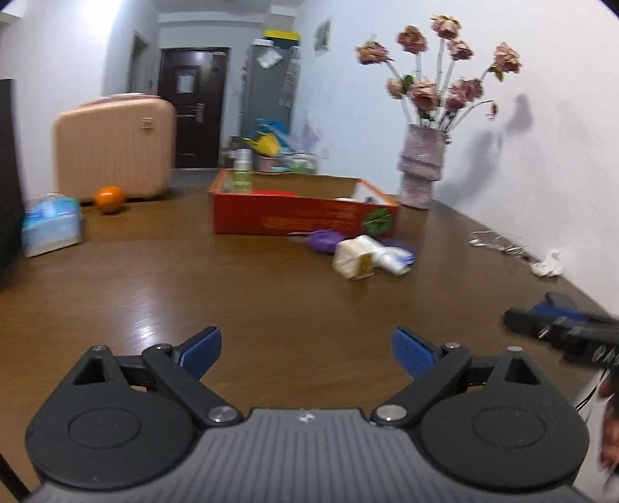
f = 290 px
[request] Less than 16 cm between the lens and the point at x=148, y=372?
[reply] Yes.
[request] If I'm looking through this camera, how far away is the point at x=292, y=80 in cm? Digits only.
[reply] 272
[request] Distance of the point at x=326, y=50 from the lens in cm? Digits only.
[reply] 188
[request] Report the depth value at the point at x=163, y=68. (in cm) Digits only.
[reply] 345
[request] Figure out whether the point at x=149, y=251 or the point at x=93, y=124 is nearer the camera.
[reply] point at x=149, y=251
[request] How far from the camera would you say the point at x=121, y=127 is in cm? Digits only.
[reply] 48
